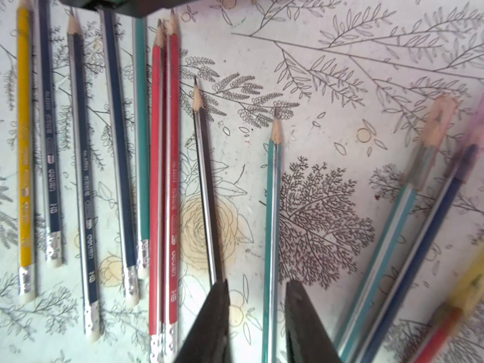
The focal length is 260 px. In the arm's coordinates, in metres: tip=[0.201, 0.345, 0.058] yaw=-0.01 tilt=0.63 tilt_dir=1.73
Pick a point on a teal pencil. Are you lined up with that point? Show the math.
Teal pencil: pixel (271, 224)
Where the gripper would land if it went straight down: (266, 268)
Error right in the image ≈ 0.004 m
Error up in the image ≈ 0.021 m
Image right, in the arm's axes = (cos(yaw), sin(yaw)) = (cos(-0.01), sin(-0.01)) = (1.000, -0.010)
Image up, in the arm's axes = (-sin(yaw), cos(yaw)) = (0.010, 1.000)
Move = error right * image right + error up * image up = 0.004 * (1.000, -0.010) + 0.021 * (0.010, 1.000) = (0.004, 0.021) m
New position = tip + move = (0.201, 0.345) + (0.004, 0.021) = (0.205, 0.366) m
Distance to move = sqrt(0.004^2 + 0.021^2) = 0.021 m
Lined up (within 0.02 m)? 0.021 >= 0.02, so no
